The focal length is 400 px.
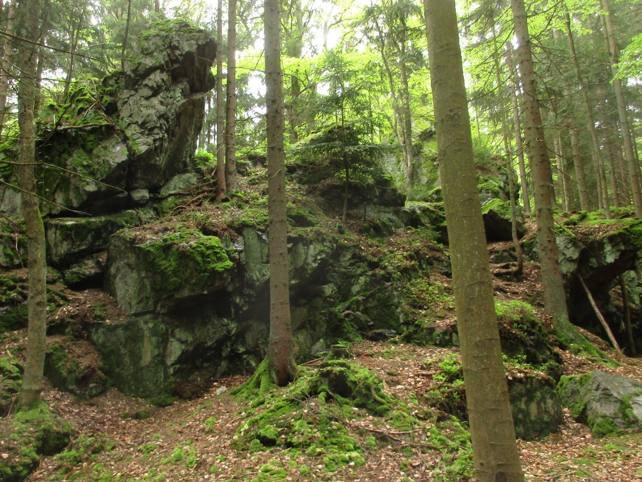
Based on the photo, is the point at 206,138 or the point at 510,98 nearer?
the point at 510,98

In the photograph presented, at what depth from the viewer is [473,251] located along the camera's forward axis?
2.96m

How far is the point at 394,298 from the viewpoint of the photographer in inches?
429

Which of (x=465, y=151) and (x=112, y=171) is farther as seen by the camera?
(x=112, y=171)

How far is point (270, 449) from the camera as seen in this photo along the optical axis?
18.2ft

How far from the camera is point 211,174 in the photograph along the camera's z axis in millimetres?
13227

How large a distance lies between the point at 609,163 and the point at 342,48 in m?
14.9

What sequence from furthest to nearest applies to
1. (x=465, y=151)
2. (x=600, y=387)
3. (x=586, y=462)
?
(x=600, y=387), (x=586, y=462), (x=465, y=151)

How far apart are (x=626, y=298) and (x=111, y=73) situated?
17.9m

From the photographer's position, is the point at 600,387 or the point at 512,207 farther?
the point at 512,207

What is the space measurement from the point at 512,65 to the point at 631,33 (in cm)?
1088

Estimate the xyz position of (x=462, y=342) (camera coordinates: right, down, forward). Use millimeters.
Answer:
(1015, 741, 2974)

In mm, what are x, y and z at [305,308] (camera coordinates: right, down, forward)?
(-442, 1795, 10569)

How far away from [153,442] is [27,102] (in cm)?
680

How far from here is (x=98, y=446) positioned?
6.46 meters

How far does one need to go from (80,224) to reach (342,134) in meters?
7.65

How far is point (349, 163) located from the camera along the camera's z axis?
12505 millimetres

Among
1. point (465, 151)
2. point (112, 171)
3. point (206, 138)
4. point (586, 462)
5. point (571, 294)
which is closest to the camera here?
point (465, 151)

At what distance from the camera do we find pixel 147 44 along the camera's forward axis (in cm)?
1229

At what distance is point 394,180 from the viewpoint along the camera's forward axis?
47.7 feet

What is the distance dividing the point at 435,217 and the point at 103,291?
11.1 meters

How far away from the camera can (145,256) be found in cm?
899

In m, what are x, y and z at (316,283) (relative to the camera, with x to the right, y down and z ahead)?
(-0.16, 1.15, 10.89)
